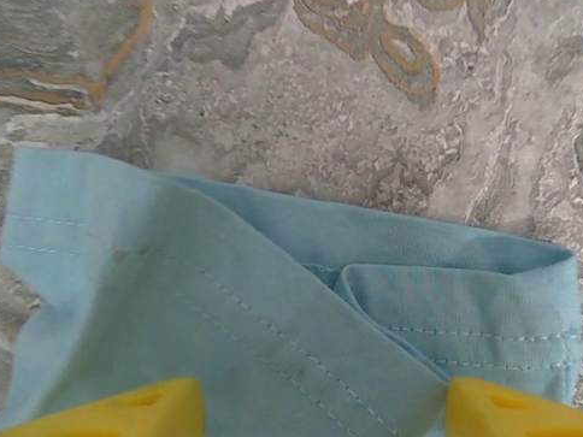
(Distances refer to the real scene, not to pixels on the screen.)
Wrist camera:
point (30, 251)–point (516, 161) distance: 4.3 in.
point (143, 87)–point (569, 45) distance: 3.7 in.
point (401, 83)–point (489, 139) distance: 0.9 in.
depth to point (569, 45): 3.8 in.
